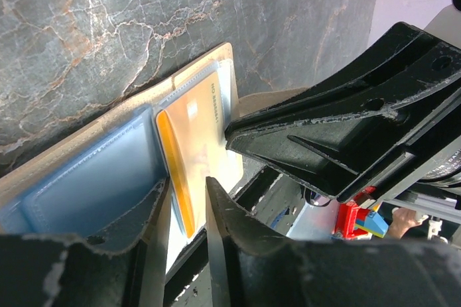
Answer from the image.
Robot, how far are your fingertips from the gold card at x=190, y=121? around 1.3 inches
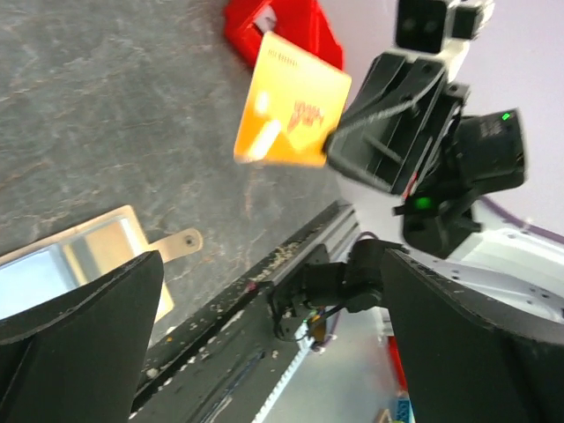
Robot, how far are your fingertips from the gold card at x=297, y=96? around 3.4 inches
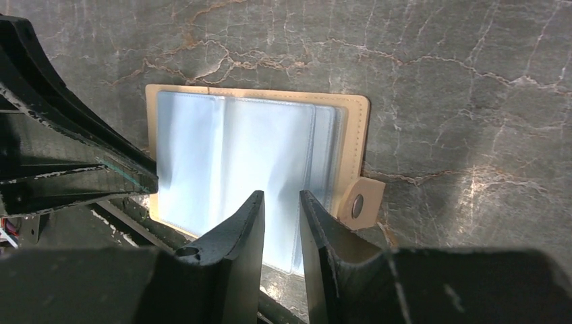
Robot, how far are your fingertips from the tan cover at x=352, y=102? around 2.4 inches
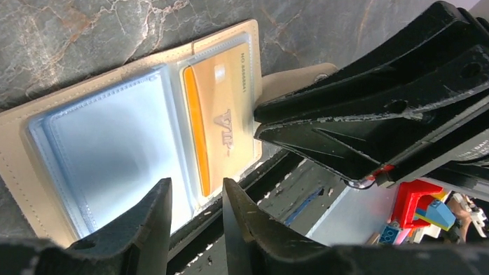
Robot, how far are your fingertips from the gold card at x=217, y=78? around 2.5 inches
